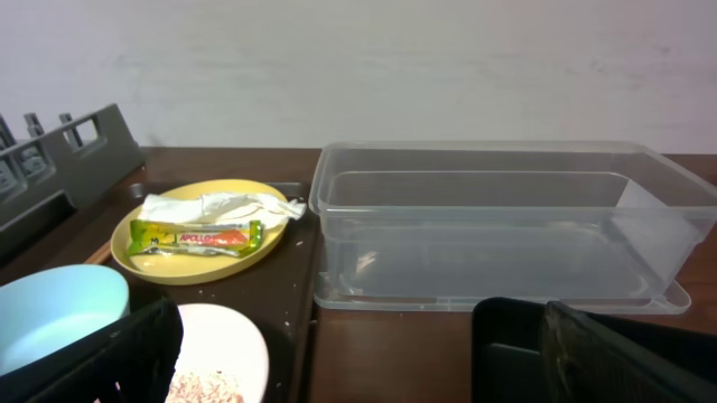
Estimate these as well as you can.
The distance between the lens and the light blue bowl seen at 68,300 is 29.6 cm.
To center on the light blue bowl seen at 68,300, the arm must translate left.
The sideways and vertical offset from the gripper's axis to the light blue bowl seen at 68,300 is 23.6 cm left and 12.7 cm down.
